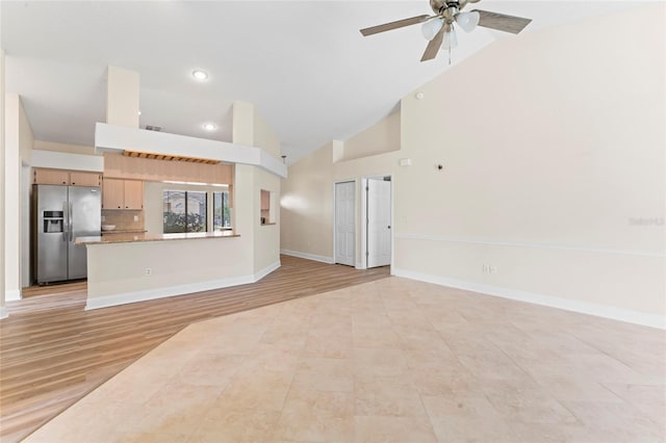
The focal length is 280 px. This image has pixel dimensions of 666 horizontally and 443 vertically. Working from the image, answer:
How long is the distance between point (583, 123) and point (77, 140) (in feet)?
28.6

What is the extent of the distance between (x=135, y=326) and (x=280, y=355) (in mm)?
1891

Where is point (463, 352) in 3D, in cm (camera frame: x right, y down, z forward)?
(121, 121, 263)

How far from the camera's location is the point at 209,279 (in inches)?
189

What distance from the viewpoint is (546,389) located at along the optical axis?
81.4 inches

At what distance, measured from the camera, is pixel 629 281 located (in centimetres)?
344

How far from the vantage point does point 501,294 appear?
441 centimetres

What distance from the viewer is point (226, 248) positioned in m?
4.97

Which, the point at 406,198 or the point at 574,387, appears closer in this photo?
the point at 574,387

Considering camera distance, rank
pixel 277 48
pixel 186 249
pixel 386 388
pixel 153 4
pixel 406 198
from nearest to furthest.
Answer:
1. pixel 386 388
2. pixel 153 4
3. pixel 277 48
4. pixel 186 249
5. pixel 406 198

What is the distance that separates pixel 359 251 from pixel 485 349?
411 centimetres

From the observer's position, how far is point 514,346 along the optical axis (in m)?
2.74

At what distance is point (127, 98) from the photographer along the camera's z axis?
3938 millimetres

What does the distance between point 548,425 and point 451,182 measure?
12.8 ft

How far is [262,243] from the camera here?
579 cm

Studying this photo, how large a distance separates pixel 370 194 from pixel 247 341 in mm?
4531

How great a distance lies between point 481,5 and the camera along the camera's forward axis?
140 inches

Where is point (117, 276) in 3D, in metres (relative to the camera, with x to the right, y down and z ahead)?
(-3.03, 0.77, 3.98)

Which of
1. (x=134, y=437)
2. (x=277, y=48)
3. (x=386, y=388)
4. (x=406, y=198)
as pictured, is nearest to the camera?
(x=134, y=437)

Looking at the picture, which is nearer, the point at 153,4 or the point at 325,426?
the point at 325,426

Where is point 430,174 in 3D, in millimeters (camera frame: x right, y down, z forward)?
(1821, -886, 5301)

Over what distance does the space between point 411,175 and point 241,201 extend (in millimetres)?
3264

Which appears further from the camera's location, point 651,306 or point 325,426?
point 651,306
